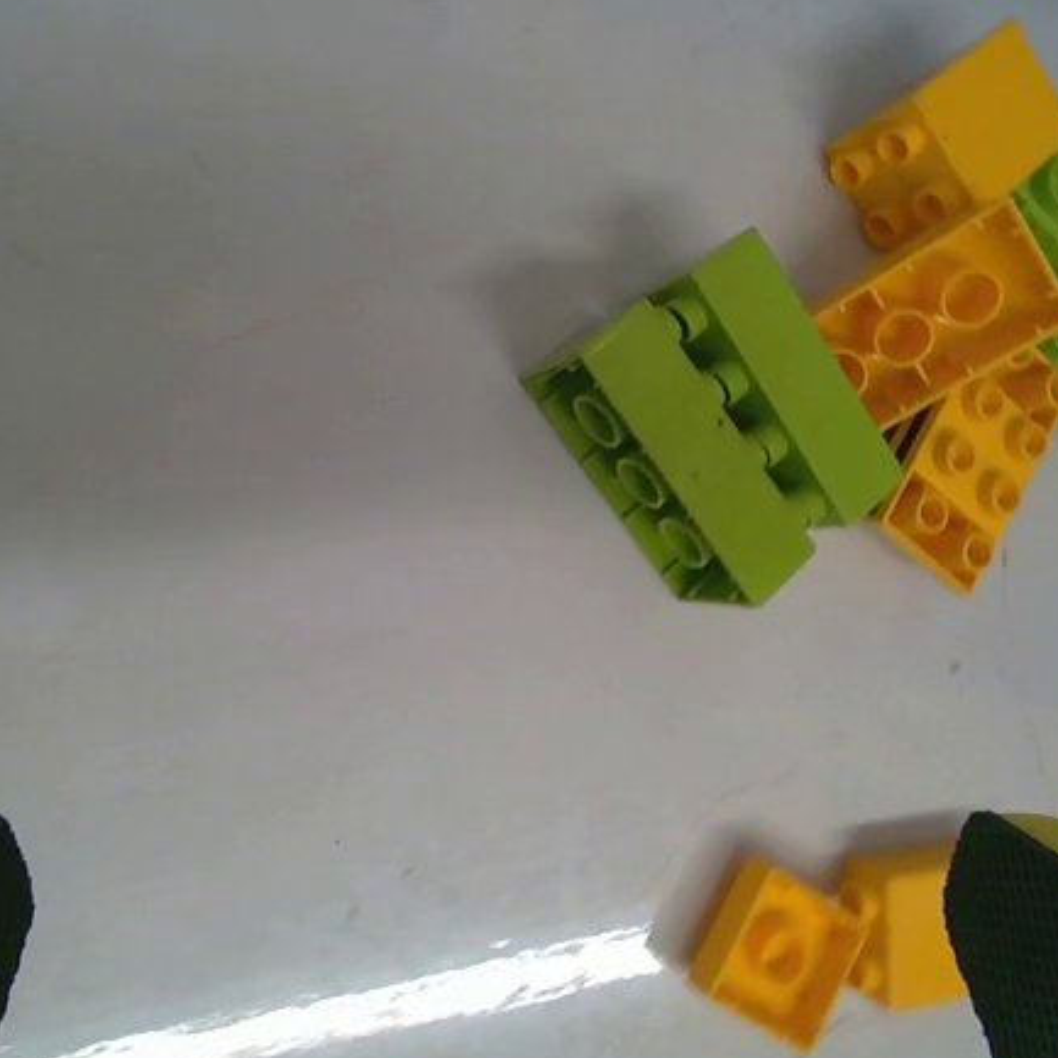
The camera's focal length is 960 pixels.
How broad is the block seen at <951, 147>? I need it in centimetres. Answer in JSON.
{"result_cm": 2.9}
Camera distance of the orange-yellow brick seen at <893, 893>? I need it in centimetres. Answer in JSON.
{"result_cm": 21.9}
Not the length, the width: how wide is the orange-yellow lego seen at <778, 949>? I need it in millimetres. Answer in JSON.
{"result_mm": 33}
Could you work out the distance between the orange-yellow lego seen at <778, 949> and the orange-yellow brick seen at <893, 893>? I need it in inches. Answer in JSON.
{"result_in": 1.2}
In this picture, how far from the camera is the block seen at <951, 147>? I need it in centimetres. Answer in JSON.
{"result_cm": 21.4}
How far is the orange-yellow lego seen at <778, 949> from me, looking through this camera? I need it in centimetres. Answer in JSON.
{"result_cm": 21.6}
